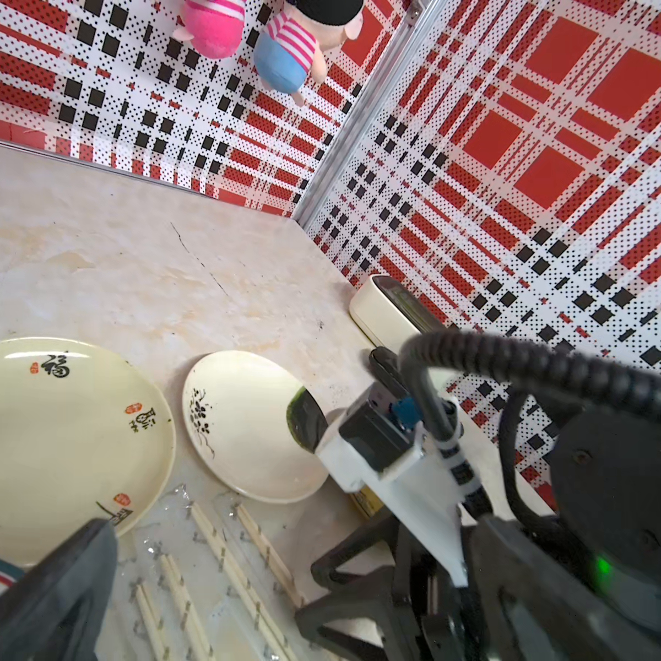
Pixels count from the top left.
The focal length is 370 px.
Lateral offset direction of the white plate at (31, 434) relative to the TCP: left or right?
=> left
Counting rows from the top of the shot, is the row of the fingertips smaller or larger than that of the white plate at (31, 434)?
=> larger
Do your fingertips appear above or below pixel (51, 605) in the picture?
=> above
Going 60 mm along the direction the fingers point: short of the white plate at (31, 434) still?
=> yes
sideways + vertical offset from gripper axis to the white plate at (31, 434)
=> left by 165 mm; down by 75 mm
